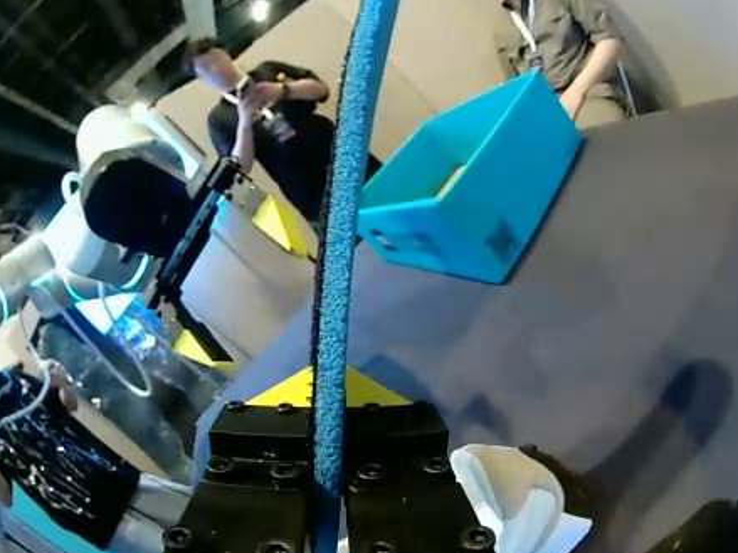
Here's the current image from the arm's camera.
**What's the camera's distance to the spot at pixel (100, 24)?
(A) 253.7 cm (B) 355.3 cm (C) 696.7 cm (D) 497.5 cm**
A

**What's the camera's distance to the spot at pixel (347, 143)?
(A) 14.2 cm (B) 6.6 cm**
B

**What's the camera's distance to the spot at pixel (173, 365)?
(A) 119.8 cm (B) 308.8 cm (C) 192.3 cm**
C

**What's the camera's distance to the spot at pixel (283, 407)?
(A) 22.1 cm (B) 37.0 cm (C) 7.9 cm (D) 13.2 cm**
C

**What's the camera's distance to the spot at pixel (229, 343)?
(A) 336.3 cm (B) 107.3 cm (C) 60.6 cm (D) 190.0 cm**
D

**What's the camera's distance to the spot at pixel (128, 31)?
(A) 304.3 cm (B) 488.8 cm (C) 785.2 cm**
A

